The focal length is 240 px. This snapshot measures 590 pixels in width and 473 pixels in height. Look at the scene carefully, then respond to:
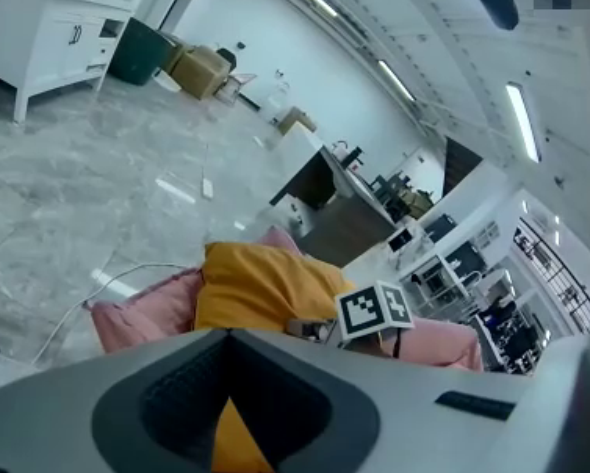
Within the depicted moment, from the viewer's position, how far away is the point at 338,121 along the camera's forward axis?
5.22m

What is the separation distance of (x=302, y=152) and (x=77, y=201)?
288.4 cm

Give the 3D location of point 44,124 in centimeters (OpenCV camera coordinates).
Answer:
(-145.4, -65.8, 79.8)

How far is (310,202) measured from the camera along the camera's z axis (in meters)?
2.34

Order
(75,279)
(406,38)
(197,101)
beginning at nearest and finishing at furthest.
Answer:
(75,279), (197,101), (406,38)

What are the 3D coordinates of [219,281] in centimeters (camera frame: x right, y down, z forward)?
(-16.2, 10.2, 50.0)

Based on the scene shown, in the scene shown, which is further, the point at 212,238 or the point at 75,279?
the point at 212,238

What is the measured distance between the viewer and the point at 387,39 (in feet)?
11.85

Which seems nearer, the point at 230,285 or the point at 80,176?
the point at 230,285

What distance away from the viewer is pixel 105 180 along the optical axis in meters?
0.98

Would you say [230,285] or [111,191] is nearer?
[230,285]

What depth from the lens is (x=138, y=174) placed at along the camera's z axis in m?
1.20

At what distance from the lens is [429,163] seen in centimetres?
567.0

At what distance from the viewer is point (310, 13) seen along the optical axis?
3.68 metres

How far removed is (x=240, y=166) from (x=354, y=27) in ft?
13.96

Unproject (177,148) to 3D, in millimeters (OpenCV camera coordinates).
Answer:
(-966, -749, 1722)

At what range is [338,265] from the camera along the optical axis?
185.7 centimetres

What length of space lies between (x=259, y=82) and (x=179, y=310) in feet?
17.27

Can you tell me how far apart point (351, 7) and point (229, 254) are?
5.00 m

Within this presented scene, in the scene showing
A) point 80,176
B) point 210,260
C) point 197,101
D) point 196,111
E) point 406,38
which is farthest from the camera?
point 406,38

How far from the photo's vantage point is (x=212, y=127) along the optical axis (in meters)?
2.56

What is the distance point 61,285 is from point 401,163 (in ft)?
22.60

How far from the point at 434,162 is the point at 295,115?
3.64 m
